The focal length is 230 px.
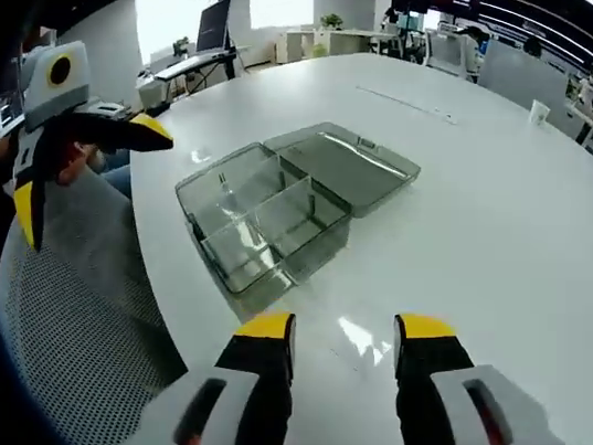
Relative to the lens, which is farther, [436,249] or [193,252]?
[193,252]

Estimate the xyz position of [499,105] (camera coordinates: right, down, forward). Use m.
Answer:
(0.677, -0.402, 0.486)

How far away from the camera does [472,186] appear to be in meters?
0.249

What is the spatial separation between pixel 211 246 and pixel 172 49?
115.00 inches

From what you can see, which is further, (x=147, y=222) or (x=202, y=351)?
(x=147, y=222)

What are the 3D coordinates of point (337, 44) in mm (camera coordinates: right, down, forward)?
(554, -2991, 3033)

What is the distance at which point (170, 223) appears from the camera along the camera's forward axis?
0.881ft

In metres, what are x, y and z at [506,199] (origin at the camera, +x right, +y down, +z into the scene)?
(0.289, -0.029, 0.225)

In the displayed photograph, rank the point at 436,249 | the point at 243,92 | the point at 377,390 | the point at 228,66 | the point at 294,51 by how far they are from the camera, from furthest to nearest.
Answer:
the point at 294,51, the point at 228,66, the point at 243,92, the point at 436,249, the point at 377,390

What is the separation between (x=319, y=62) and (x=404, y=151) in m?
0.756

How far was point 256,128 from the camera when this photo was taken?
407mm

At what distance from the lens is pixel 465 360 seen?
0.172 ft

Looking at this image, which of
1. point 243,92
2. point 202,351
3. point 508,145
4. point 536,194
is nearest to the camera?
point 202,351

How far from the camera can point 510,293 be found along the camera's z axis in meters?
0.147

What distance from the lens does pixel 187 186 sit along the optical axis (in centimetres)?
24.5

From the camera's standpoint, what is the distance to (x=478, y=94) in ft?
1.789

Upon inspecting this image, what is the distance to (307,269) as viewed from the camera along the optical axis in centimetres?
19.8

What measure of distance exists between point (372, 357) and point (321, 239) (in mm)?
101

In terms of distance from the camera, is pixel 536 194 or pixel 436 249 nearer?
pixel 436 249

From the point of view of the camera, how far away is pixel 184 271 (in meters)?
0.220

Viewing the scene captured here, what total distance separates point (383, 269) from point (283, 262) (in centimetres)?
9.5

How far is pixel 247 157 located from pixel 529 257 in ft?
1.206

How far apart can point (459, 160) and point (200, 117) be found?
0.564m
